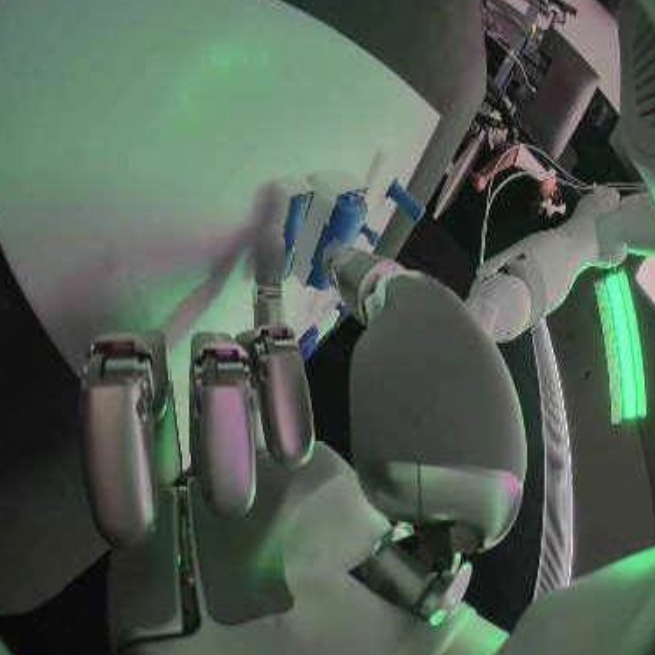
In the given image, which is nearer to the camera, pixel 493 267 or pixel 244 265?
pixel 244 265

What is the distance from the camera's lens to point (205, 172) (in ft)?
0.25

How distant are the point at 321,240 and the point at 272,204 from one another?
4.1 centimetres

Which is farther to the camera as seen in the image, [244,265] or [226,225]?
[244,265]

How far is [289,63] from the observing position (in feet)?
0.23

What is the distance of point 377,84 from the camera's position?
0.12 m

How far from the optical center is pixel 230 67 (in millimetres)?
55

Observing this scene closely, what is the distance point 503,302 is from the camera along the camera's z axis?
0.963ft

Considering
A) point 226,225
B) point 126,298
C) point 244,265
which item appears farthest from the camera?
point 244,265

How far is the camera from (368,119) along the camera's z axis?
0.451 ft

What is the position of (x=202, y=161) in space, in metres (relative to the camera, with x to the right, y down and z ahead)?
(-0.046, -0.049, 0.071)

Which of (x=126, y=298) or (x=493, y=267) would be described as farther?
(x=493, y=267)

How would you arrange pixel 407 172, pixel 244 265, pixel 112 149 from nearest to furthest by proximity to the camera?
pixel 112 149
pixel 244 265
pixel 407 172

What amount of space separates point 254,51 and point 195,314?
107mm

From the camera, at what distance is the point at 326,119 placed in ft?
0.36

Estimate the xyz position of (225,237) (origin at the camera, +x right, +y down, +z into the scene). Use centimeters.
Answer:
(-5.0, -3.5, 10.5)

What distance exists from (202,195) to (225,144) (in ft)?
0.06

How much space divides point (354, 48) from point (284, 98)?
4.9 cm

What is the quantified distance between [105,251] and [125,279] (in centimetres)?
1.4

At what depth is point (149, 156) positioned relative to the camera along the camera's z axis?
5.3 cm

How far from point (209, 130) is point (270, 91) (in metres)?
0.03

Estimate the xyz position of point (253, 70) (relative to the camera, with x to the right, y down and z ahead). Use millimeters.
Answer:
(-25, -74, 62)

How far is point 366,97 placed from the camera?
12.0cm
